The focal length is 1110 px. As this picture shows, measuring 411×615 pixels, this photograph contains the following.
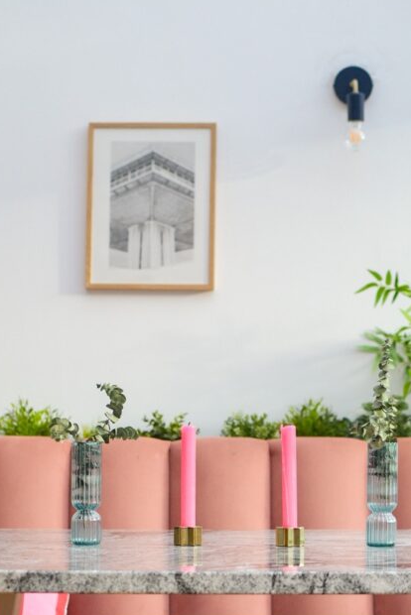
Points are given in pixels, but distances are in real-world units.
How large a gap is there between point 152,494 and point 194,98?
4.66ft

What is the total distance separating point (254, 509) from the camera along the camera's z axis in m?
2.93

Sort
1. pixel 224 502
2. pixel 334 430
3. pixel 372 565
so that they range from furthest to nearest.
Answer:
pixel 334 430
pixel 224 502
pixel 372 565

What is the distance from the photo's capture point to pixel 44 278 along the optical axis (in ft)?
11.9

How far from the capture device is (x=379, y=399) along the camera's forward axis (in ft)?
6.38

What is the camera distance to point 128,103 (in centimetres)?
372

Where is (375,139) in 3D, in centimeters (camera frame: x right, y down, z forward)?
(56, -55, 367)

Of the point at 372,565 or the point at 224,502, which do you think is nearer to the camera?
the point at 372,565

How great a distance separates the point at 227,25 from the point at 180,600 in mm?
1923

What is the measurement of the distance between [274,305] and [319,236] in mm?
269

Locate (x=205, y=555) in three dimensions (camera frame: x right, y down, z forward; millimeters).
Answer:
(-1, 377, 1666)

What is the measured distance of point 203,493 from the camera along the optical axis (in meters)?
2.94

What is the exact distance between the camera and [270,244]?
363cm

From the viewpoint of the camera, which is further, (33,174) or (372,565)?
(33,174)

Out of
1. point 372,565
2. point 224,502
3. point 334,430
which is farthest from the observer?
point 334,430

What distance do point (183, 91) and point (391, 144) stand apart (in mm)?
707

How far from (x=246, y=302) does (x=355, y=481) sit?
85 centimetres

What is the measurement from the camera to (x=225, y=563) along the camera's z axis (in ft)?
4.96

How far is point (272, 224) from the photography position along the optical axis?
12.0 ft

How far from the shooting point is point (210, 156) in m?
3.66

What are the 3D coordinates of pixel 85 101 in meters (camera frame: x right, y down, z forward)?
(-0.40, -0.68, 3.73)

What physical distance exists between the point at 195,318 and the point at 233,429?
39cm

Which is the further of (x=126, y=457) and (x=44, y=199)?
(x=44, y=199)
